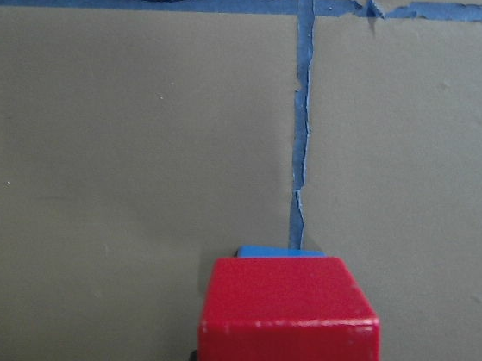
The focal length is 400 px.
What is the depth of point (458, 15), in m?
0.228
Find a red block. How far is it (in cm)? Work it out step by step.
Position in the image: (308, 315)
Edges: (203, 309), (372, 309)
Span in the image = 372 - 203 = 169 px
True span ≈ 5.6 cm
Depth = focal length * true span / span in the image = 400 * 5.6 / 169 = 13.3 cm
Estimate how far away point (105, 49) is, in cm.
22.9
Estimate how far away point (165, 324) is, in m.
0.236
